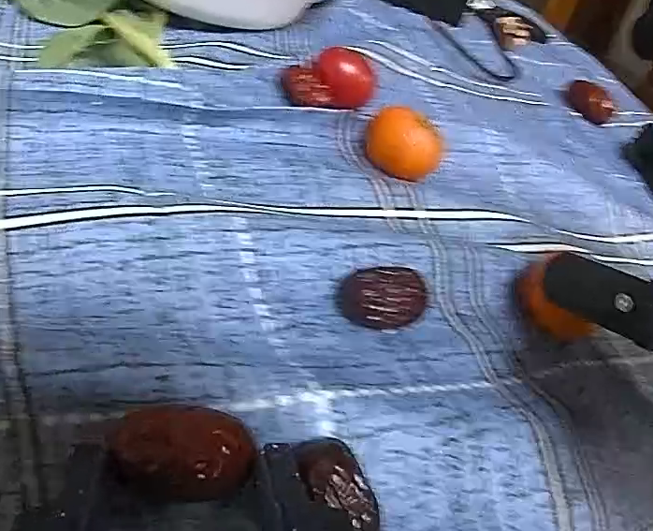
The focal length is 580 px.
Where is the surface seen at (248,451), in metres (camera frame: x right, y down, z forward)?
(-0.016, 0.039, 0.116)

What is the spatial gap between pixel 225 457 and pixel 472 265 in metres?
0.136

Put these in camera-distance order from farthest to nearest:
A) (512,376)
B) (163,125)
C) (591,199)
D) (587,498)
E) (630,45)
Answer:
(630,45) > (591,199) > (163,125) > (512,376) > (587,498)

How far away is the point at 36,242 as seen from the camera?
14.9 centimetres

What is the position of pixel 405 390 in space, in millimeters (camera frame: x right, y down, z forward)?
(24, 35, 162)

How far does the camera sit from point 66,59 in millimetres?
221

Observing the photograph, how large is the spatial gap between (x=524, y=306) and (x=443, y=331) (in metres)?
0.043

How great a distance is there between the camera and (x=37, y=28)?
0.241m

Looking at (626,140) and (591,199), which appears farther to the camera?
(626,140)

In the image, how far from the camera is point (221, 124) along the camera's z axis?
0.726ft

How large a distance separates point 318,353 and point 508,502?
0.070 metres

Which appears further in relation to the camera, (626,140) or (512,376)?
(626,140)

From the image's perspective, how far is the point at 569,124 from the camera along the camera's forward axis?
0.390 metres

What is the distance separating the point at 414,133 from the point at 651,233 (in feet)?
0.598

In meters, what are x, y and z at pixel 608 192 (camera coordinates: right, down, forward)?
(0.176, -0.046, 0.323)

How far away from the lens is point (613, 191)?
0.330m

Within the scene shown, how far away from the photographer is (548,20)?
94.7 centimetres

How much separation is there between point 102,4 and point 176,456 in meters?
0.239

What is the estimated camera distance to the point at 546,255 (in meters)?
0.245

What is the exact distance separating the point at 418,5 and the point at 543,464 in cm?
39.4

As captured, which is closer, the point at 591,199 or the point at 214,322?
the point at 214,322

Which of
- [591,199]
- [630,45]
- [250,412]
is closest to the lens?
[250,412]

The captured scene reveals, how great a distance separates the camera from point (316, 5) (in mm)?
366
